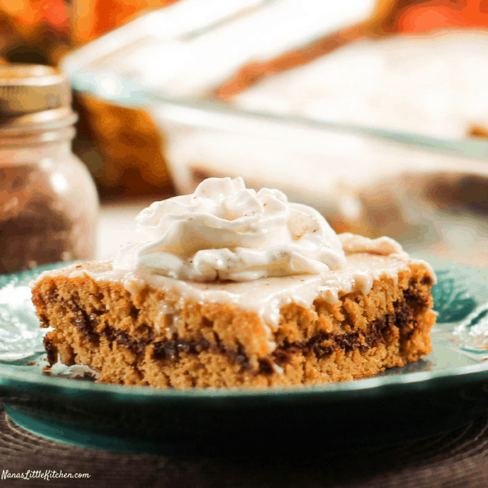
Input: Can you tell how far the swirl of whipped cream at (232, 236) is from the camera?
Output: 23.6 cm
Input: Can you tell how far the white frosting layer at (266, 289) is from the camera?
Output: 22.6 cm
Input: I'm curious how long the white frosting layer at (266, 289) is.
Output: 9.3 cm
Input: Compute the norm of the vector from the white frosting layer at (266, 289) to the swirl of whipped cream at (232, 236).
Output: 1.8 cm
